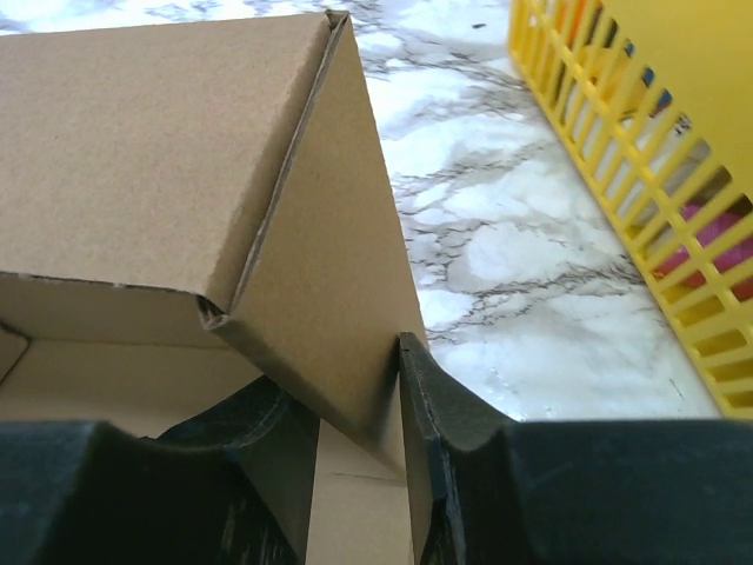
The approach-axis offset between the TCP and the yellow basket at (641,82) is 14.0 cm.
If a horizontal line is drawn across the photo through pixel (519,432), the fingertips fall above it.
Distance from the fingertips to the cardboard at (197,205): 8.8 cm.
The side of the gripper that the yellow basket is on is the right.
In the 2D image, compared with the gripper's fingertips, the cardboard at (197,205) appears higher.
